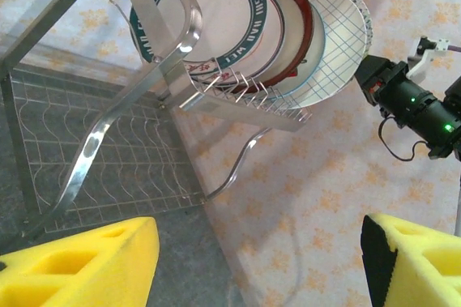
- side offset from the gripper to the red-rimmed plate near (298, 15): right: 0.057 m
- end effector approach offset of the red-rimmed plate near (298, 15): 0.427 m
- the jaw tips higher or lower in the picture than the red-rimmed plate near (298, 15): lower
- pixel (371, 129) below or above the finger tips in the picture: above
